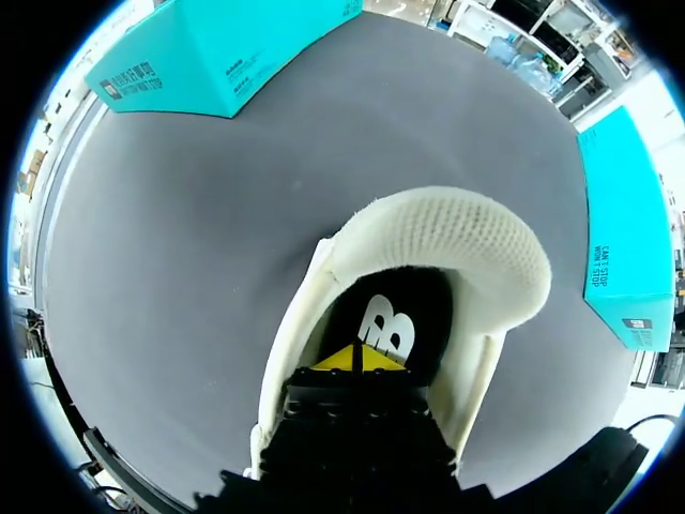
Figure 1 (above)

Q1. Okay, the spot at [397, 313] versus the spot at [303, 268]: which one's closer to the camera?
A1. The spot at [397, 313].

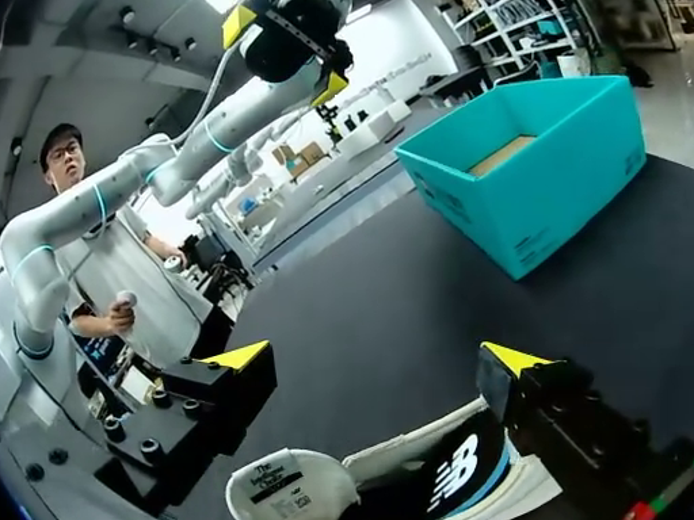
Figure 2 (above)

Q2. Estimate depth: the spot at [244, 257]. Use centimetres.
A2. Approx. 210.9 cm.

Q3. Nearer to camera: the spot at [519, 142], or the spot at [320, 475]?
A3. The spot at [320, 475].

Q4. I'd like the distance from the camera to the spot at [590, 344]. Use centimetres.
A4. Approx. 17.5 cm.

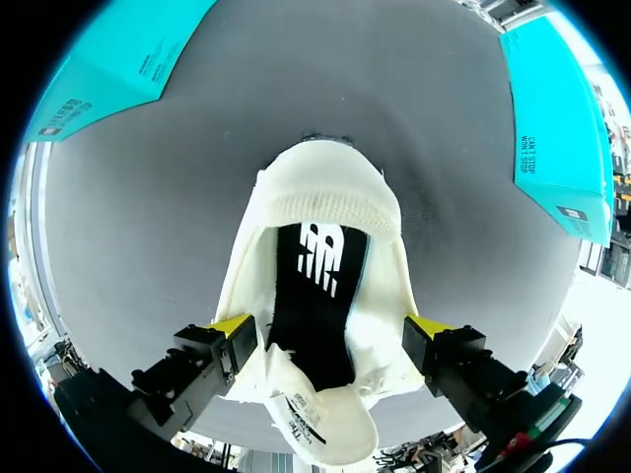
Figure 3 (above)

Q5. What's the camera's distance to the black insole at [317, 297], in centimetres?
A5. Approx. 14.5 cm.

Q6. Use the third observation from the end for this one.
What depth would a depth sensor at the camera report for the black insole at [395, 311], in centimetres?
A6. Approx. 11.5 cm.

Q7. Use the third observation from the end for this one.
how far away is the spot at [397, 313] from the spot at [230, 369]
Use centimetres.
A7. Approx. 12.7 cm.

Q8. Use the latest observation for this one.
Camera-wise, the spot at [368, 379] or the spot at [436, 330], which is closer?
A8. The spot at [436, 330].

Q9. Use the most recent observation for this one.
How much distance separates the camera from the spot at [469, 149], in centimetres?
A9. Approx. 16.6 cm.

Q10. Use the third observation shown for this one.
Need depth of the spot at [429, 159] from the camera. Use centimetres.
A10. Approx. 16.5 cm.

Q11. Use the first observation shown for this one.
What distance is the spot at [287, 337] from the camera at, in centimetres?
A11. Approx. 7.1 cm.

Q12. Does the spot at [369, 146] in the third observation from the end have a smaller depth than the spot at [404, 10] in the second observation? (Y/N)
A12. Y.

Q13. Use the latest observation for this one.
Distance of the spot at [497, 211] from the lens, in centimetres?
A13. Approx. 18.8 cm.

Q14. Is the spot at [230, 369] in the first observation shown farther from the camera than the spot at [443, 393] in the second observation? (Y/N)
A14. N.

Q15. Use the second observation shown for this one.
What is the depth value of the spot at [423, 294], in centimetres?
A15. Approx. 38.8 cm.

